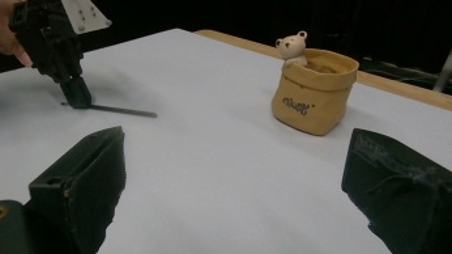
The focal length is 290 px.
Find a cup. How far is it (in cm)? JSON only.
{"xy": [312, 90], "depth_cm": 29.9}
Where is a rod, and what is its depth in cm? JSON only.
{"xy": [126, 111], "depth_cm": 38.1}
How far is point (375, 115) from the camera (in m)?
0.36
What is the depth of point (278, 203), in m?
0.25
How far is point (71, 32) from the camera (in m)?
0.33
